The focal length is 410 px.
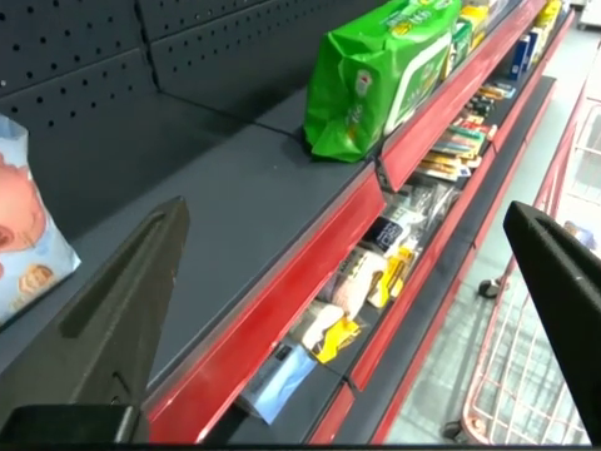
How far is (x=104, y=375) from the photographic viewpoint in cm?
8.0

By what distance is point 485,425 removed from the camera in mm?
992

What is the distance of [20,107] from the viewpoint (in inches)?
15.86

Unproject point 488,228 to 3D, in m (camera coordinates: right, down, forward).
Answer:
(0.675, 0.014, 1.433)

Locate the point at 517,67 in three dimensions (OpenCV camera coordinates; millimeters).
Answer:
(716, -521, 1320)

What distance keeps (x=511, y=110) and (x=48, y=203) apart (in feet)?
4.205

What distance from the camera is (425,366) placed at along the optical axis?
1161mm

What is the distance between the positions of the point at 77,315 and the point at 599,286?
4.65 inches

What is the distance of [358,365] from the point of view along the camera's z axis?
2.244ft

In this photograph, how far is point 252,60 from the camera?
23.22 inches

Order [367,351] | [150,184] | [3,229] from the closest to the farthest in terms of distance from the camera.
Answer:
[3,229]
[150,184]
[367,351]

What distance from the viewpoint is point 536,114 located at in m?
1.731

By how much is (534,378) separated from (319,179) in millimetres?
1117

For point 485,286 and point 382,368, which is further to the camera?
point 485,286

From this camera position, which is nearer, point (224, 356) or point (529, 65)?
point (224, 356)

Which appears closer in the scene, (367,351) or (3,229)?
(3,229)

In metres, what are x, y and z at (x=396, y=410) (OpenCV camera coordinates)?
(0.240, 0.463, 0.999)

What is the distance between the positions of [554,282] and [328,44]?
272 mm

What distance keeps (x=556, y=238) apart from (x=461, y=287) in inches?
53.70

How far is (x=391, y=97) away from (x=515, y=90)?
120.4cm

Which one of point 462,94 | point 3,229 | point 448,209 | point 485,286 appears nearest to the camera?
point 3,229

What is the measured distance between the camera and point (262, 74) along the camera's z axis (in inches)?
21.72

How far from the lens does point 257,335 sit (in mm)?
281
